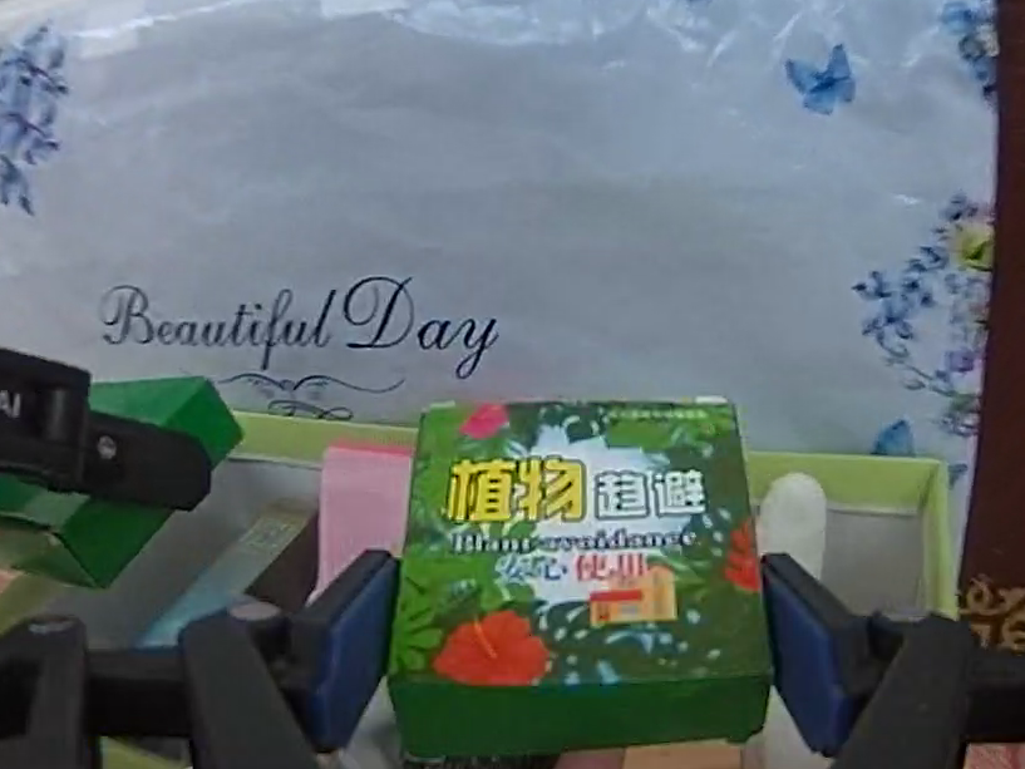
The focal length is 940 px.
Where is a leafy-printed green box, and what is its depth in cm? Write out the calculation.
Position in the image: (580, 553)
Endpoints: (401, 582), (756, 570)
Size in pixels = sqrt((756 - 401)^2 + (582 - 570)^2) = 355 px
Physical size: about 5.2 cm
Distance from the camera = focal length * physical size / size in pixels = 940 * 5.2 / 355 = 13.8 cm
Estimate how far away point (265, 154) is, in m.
0.300
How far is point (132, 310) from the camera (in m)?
0.343
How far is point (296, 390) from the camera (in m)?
0.338
